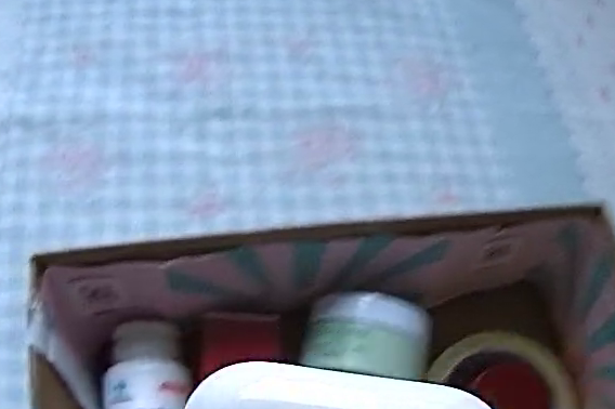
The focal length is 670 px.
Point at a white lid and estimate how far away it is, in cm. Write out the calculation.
Location: (373, 308)
Edges: (320, 300), (429, 322)
Span in the image = √((429 − 320)² + (322 − 300)²) = 111 px
Actual span ≈ 5.9 cm
Depth = focal length × actual span ÷ span in the image = 670 × 5.9 ÷ 111 = 35.6 cm
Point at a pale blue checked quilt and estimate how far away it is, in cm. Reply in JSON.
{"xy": [299, 82], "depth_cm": 46.7}
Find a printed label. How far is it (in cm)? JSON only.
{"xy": [144, 391], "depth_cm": 32.1}
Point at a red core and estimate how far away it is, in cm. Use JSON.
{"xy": [505, 380], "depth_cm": 36.4}
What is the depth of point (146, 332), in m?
0.340
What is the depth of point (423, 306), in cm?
40.5
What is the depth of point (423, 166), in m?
0.456
